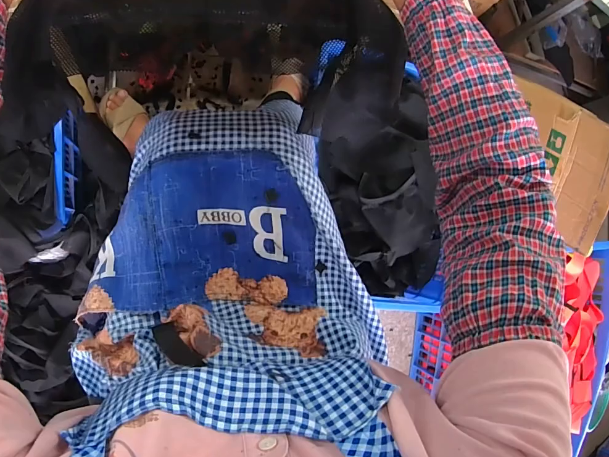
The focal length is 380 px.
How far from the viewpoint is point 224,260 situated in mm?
441

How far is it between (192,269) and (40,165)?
0.490 metres

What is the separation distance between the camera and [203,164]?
413 mm

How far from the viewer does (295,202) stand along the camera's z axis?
0.433 metres

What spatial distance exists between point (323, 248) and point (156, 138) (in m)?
0.242

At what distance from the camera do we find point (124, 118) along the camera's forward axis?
75.0cm

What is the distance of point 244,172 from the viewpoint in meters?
0.422

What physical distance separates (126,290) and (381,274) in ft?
1.938

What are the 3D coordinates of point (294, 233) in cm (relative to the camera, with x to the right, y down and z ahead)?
(-1.2, 0.5, 43.8)

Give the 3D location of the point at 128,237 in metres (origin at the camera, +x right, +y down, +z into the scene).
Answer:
(-0.202, 0.012, 0.406)

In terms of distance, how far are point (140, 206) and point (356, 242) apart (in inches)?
20.76

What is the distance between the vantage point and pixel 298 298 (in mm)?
445

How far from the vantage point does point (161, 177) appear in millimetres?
403

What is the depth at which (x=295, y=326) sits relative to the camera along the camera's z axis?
41.7cm

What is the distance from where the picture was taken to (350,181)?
0.818 meters

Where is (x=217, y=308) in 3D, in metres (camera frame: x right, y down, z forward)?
(-0.101, 0.096, 0.440)
